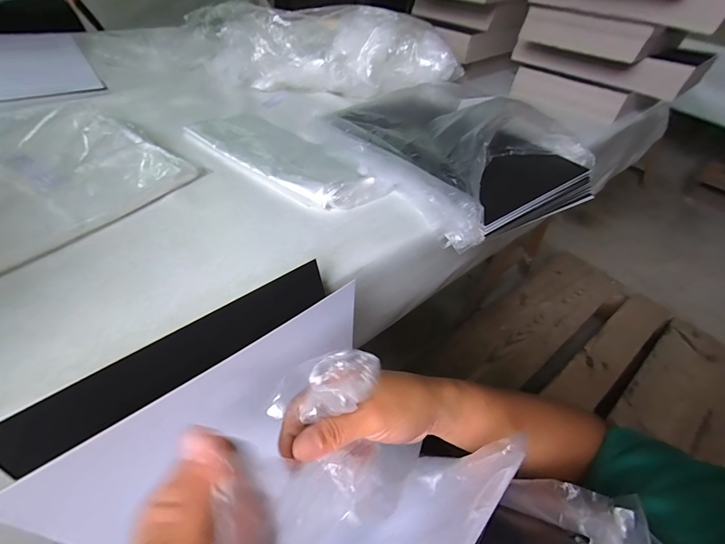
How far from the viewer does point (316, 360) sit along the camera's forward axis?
240 mm

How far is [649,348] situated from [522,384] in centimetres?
48.6

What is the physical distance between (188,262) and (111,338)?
9.9 centimetres

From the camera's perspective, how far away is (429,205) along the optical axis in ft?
1.414

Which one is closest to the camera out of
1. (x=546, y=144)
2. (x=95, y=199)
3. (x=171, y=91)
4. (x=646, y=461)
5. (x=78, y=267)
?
(x=646, y=461)

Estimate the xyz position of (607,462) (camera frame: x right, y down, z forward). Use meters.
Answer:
(0.204, 0.159, 0.281)

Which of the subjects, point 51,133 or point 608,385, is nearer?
point 51,133

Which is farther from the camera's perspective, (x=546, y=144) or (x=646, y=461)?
(x=546, y=144)

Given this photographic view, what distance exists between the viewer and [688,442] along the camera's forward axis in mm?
925

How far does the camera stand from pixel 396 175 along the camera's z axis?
464 mm

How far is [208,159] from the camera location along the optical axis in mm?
522

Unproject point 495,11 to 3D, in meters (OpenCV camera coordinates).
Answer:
(0.329, -0.646, 0.837)

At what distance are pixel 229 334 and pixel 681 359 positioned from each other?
143.2 centimetres

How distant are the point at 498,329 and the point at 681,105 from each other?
2019 mm

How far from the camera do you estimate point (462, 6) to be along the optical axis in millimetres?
883

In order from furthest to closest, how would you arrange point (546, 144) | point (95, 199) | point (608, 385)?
1. point (608, 385)
2. point (546, 144)
3. point (95, 199)

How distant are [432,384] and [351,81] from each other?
2.307 feet

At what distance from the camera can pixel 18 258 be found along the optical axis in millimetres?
339

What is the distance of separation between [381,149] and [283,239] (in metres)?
0.220

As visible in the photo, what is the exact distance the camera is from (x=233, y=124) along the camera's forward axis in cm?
62.2

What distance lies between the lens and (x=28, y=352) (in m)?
0.273

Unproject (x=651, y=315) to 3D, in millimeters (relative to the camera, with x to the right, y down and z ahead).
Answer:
(1090, 163, 1272)

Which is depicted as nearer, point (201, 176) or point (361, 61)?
point (201, 176)
